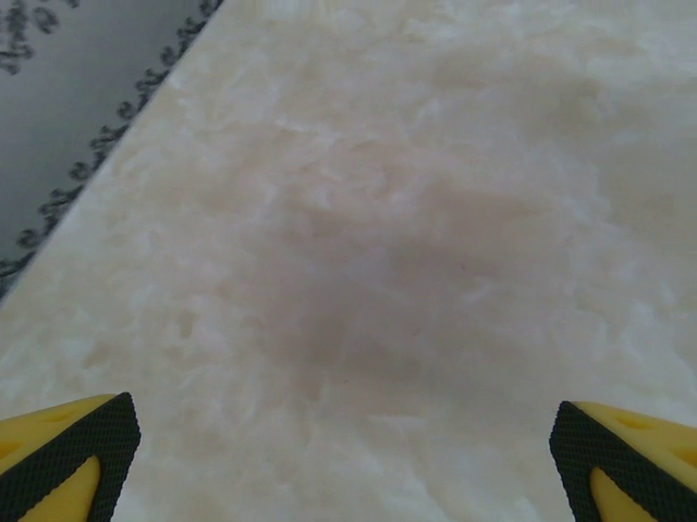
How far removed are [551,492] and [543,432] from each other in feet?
0.066

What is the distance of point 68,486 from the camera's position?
0.073 meters

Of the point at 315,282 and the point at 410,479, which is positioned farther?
the point at 315,282

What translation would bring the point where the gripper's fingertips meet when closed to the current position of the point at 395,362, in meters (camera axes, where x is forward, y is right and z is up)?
(0.086, 0.022, -0.007)

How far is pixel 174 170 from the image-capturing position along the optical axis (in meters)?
0.246

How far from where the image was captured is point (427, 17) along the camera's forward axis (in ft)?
0.840

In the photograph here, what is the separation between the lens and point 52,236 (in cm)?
24.4

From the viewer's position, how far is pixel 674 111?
0.659 feet

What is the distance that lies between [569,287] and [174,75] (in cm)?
26.2

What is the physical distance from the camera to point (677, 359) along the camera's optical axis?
0.527ft

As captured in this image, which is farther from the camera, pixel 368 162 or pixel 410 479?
pixel 368 162

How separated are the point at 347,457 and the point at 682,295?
0.148m

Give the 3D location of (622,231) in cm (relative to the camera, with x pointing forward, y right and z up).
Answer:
(18.4, 12.2, 1.5)

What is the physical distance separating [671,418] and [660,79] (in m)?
0.162

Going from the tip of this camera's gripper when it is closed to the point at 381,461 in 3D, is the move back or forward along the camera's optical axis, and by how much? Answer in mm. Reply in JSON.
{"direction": "forward", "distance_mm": 73}

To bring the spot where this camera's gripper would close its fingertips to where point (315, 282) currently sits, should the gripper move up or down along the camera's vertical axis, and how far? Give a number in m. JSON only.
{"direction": "up", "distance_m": 0.026}

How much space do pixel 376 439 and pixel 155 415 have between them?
99 millimetres

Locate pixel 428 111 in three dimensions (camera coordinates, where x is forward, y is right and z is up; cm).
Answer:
(22.8, 4.7, 8.2)

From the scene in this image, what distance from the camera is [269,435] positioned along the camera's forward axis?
7.01 inches

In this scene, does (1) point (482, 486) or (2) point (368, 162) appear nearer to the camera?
(1) point (482, 486)

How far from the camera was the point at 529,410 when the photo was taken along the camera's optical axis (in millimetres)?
163

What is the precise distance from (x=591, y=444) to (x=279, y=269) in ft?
0.499

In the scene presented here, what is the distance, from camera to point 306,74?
256 millimetres

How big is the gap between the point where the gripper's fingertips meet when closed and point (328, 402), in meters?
0.089

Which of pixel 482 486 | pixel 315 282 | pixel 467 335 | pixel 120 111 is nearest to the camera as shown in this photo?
pixel 482 486

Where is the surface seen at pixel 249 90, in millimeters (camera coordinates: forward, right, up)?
(260, -56, 106)

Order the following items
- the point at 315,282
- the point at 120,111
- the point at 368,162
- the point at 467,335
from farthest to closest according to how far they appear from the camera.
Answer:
the point at 120,111 → the point at 368,162 → the point at 315,282 → the point at 467,335
